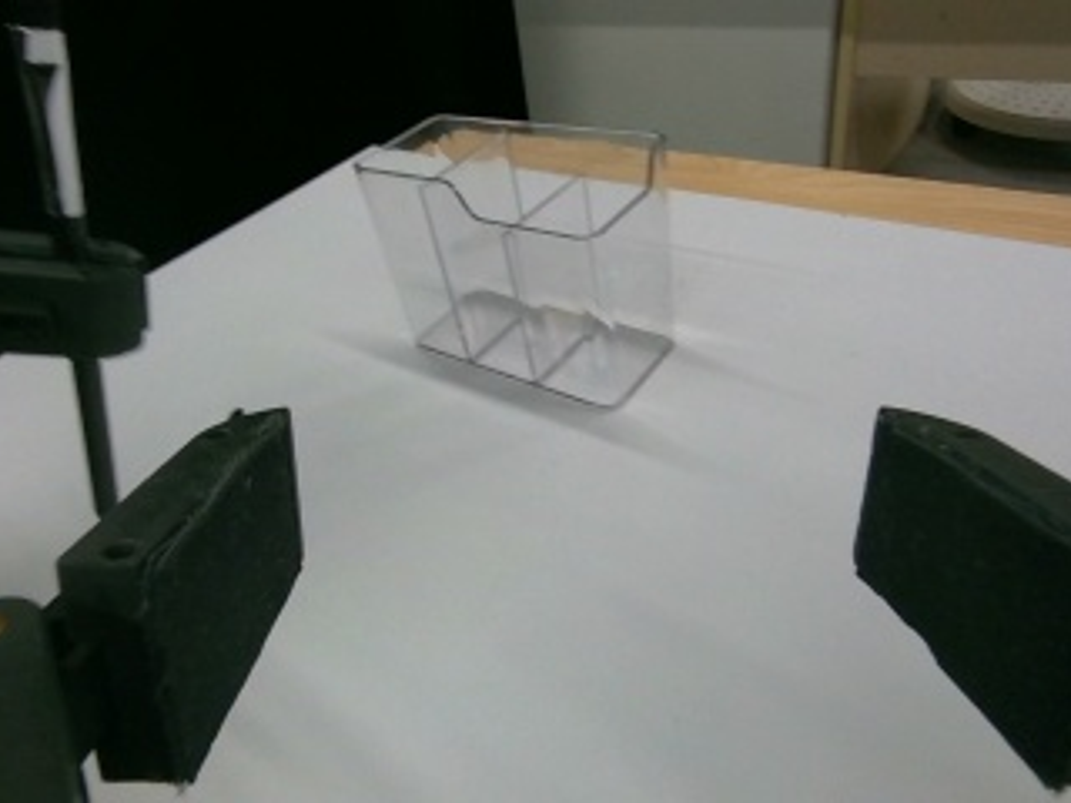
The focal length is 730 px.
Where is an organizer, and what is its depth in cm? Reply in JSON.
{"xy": [527, 252], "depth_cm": 28.6}
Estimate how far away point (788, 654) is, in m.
0.221
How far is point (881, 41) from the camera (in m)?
1.275
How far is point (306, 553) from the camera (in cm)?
28.9
